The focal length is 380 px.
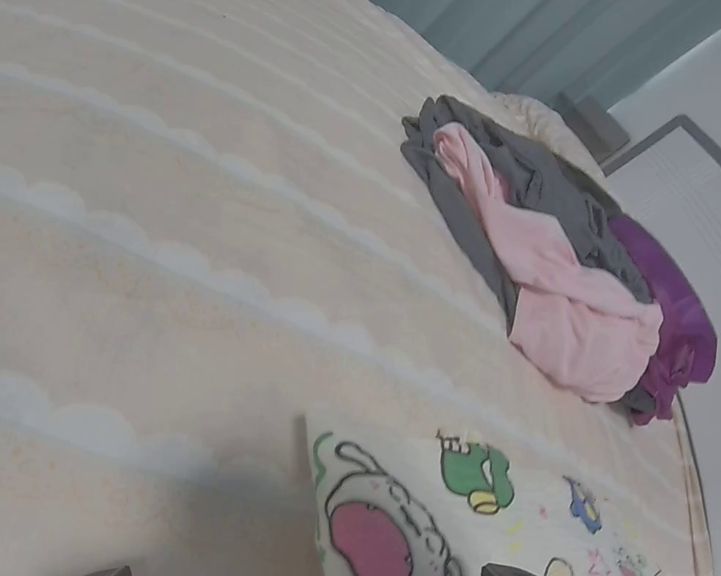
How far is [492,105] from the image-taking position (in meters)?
0.899

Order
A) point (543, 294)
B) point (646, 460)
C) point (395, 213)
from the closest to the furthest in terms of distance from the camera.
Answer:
point (395, 213)
point (543, 294)
point (646, 460)

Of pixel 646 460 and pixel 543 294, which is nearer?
pixel 543 294

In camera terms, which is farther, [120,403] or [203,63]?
[203,63]

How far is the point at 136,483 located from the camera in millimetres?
91

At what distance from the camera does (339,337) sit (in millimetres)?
178

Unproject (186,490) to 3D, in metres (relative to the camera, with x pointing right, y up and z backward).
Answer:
(-0.055, -0.062, -0.099)

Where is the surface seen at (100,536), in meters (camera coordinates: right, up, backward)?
(-0.074, -0.068, -0.076)

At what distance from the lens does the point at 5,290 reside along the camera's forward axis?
9.7 centimetres

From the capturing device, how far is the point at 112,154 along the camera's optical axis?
157mm

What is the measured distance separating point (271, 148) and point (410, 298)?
12.4 cm

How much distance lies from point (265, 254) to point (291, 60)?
0.258m

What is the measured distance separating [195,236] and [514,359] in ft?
0.779

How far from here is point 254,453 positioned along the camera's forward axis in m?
0.121

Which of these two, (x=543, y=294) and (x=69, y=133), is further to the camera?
(x=543, y=294)

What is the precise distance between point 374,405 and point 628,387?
324 mm

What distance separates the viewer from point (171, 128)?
19.0 centimetres

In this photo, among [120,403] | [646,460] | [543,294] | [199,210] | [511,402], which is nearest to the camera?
[120,403]

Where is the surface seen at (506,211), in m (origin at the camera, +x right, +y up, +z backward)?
(0.123, 0.068, -0.325)

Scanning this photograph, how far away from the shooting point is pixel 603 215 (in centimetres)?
39.2

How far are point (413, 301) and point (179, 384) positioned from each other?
149mm

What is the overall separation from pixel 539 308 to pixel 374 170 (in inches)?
6.61

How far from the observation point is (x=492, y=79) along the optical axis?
141.2 centimetres
